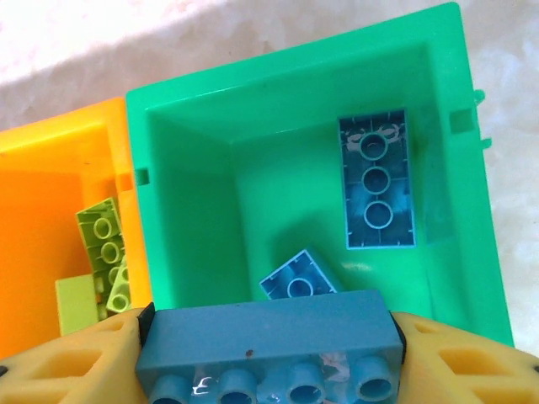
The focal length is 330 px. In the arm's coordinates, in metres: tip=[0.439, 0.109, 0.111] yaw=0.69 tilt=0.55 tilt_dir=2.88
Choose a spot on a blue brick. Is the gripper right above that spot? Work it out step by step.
Blue brick: pixel (330, 347)
Going straight down, the gripper lands at: (271, 330)
Gap right in the picture ~ 0.019 m
Gap up in the picture ~ 0.006 m (measured parallel to the ground, though from here the point appears below the landing spot)
Picture right, in the arm's axes = (cos(yaw), sin(yaw)) = (cos(0.69), sin(0.69)) = (0.771, 0.637)
Picture up, in the arm's axes = (-sin(yaw), cos(yaw)) = (-0.637, 0.771)
Move = gap right * picture right + gap up * picture up = 0.019 * (0.771, 0.637) + 0.006 * (-0.637, 0.771) = (0.011, 0.017) m
Target = tip + move = (0.439, 0.109) + (0.011, 0.017) = (0.450, 0.126) m
Distance to move = sqrt(0.011**2 + 0.017**2) = 0.02025 m
Lined up (within 0.02 m)? 0.02025 >= 0.02, so no
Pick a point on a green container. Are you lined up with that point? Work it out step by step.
Green container: pixel (234, 142)
Going straight down, the gripper lands at: (271, 330)
Gap right in the picture ~ -0.055 m
Gap up in the picture ~ 0.072 m
Picture right, in the arm's axes = (cos(yaw), sin(yaw)) = (cos(0.69), sin(0.69)) = (0.771, 0.637)
Picture up, in the arm's axes = (-sin(yaw), cos(yaw)) = (-0.637, 0.771)
Move = gap right * picture right + gap up * picture up = -0.055 * (0.771, 0.637) + 0.072 * (-0.637, 0.771) = (-0.088, 0.020) m
Target = tip + move = (0.439, 0.109) + (-0.088, 0.020) = (0.351, 0.129) m
Distance to move = sqrt((-0.088)**2 + 0.020**2) = 0.090 m
Lined up (within 0.02 m)? 0.090 >= 0.02, so no
